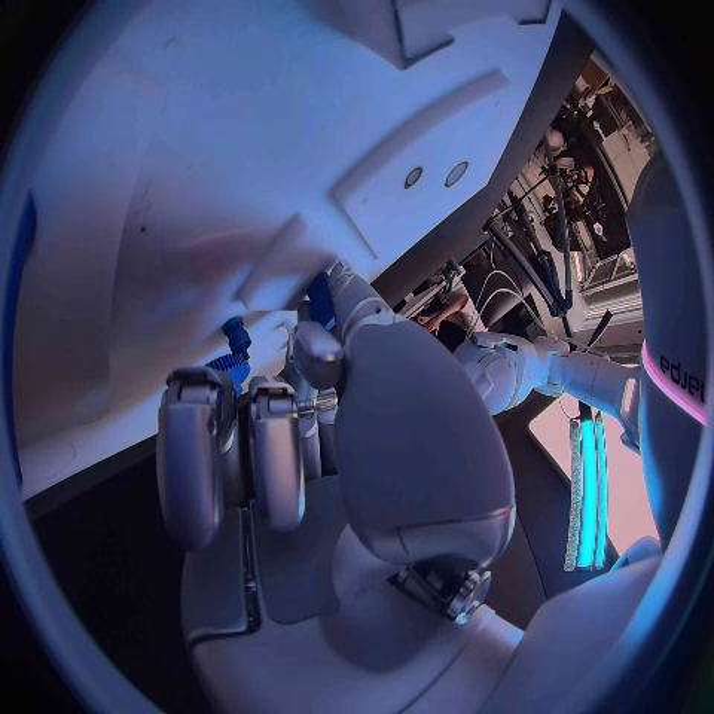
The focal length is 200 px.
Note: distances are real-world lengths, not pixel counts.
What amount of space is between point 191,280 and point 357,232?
0.334ft

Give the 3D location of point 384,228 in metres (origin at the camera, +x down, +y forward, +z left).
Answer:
(-0.072, 0.128, -0.024)

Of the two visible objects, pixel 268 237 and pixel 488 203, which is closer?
pixel 268 237

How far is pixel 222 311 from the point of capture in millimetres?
97

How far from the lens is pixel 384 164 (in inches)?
2.95

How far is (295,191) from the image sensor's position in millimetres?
69

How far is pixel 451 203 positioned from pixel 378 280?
120mm

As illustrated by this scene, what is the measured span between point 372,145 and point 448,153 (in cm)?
5.5

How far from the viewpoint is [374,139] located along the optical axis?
67 mm

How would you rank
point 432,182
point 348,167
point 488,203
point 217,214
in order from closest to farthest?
point 217,214 → point 348,167 → point 432,182 → point 488,203

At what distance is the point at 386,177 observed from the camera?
0.083 meters

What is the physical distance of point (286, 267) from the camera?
96 mm

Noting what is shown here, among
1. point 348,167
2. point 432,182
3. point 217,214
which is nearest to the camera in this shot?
point 217,214

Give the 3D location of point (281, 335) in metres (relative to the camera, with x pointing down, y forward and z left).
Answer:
(-0.016, 0.189, 0.067)

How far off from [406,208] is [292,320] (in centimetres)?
11.7

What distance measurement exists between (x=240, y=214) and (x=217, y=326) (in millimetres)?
64

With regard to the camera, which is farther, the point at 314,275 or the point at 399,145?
the point at 314,275

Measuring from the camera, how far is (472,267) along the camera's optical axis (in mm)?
1220

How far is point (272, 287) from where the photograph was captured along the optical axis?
0.103 m

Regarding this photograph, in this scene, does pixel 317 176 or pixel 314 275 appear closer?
pixel 317 176

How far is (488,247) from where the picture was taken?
3.677 ft

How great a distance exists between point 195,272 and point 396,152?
0.097m

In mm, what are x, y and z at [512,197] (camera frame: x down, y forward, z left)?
(-424, 455, -537)
